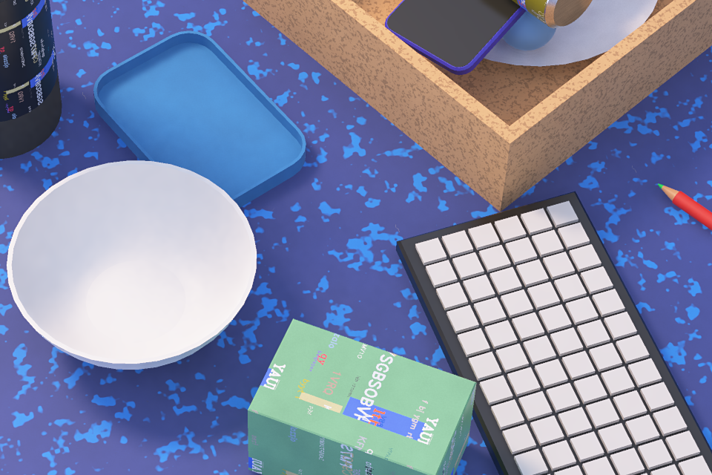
In this image, the depth of the box located at [355, 411] is roughly 131 centimeters.
In this image, the depth of the tray located at [200, 116] is roughly 153 centimeters.
In this image, the depth of the spot at pixel [684, 274] is roughly 147 centimeters.
In this image, the depth of the bowl located at [131, 263] is roughly 145 centimeters.
In this image, the depth of the spot at pixel [561, 242] is roughly 146 centimeters.
In this image, the depth of the spot at pixel [407, 386] is roughly 132 centimeters.
